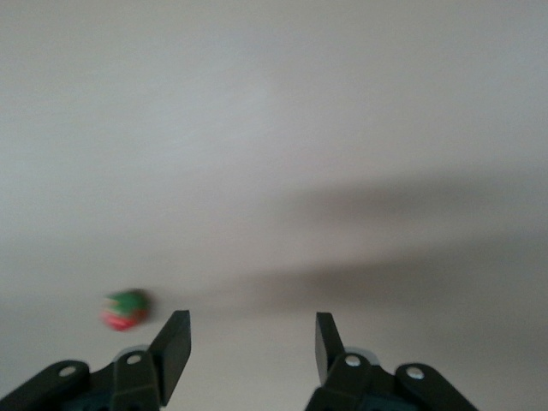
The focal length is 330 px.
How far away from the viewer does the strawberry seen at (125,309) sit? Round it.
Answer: 0.27 m
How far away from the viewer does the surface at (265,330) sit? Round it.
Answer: 0.28 m
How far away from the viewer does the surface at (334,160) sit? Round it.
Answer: 0.25 m
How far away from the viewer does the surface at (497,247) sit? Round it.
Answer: 0.24 m
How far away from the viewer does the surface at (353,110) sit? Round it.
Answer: 0.24 m
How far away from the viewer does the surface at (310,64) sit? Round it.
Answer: 0.24 m
